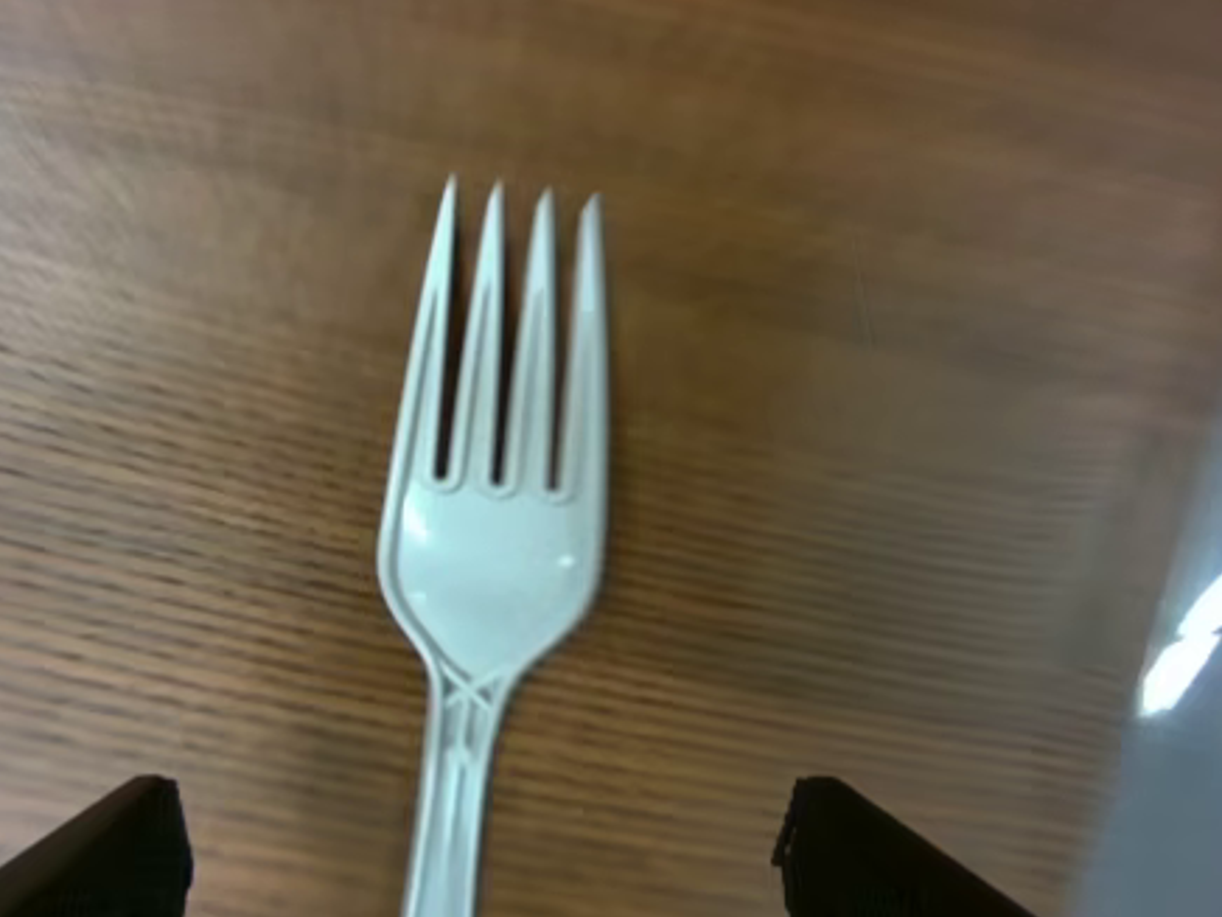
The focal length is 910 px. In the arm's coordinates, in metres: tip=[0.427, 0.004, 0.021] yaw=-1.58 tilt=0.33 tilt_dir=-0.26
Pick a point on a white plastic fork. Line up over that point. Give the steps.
White plastic fork: pixel (489, 534)
Going straight down, the gripper lands at: (468, 710)
Gap right in the picture ≈ 0.002 m
Gap up in the picture ≈ 0.025 m
Picture right, in the arm's axes = (cos(yaw), sin(yaw)) = (cos(-1.58), sin(-1.58)) = (-0.009, -1.000)
Picture up, in the arm's axes = (-sin(yaw), cos(yaw)) = (1.000, -0.009)
Move = gap right · picture right + gap up · picture up = 0.002 · (-0.009, -1.000) + 0.025 · (1.000, -0.009) = (0.025, -0.002) m
New position = tip + move = (0.427, 0.004) + (0.025, -0.002) = (0.452, 0.002) m
Distance to move = √(0.025² + (-0.002)²) = 0.025 m
Lined up to begin with (within 0.02 m)? 0.025 ≥ 0.02, so no
